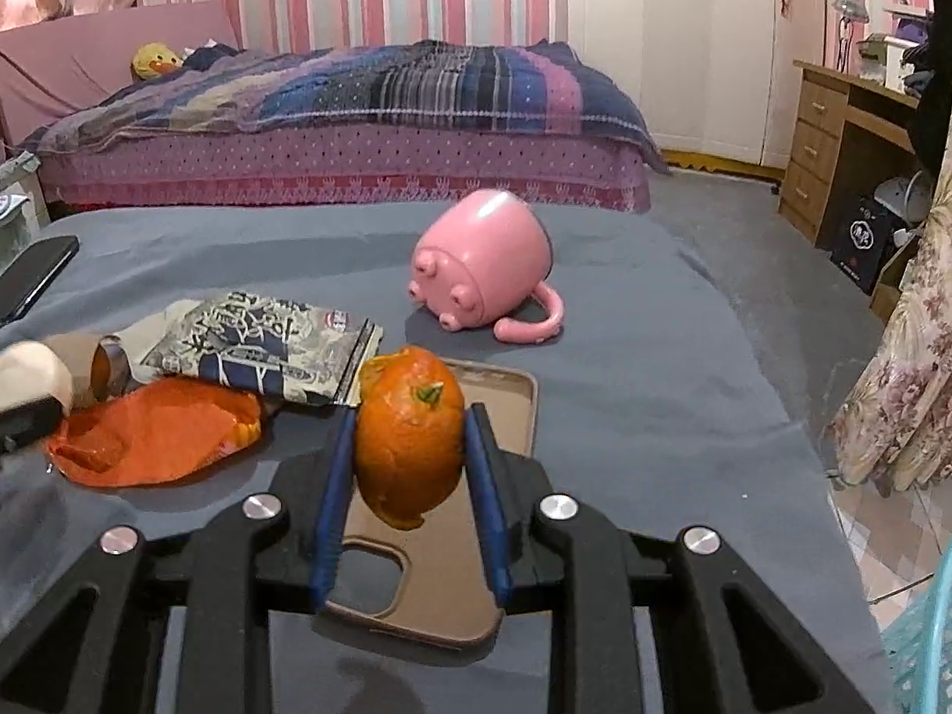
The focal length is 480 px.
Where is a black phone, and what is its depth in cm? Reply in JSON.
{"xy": [24, 283], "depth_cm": 36.0}
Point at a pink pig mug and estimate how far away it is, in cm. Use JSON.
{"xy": [481, 268], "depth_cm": 27.9}
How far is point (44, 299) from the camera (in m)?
0.360
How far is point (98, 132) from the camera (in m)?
1.333
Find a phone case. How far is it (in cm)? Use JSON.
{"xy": [445, 607], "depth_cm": 15.3}
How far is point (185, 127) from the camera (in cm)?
124.7
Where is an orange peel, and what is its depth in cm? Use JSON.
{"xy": [159, 436], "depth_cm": 21.0}
